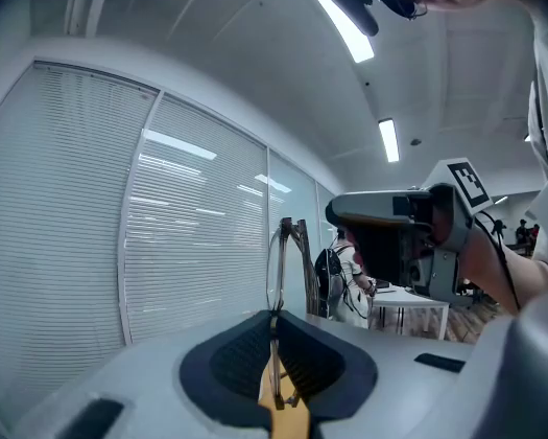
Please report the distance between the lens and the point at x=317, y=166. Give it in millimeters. 2503 mm.
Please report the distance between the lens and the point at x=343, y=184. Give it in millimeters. 3555 mm.
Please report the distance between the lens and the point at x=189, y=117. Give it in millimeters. 966 mm.
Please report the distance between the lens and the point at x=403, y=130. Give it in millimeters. 2319 mm.
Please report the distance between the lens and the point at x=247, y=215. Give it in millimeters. 1249 mm.
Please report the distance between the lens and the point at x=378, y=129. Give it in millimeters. 2409 mm.
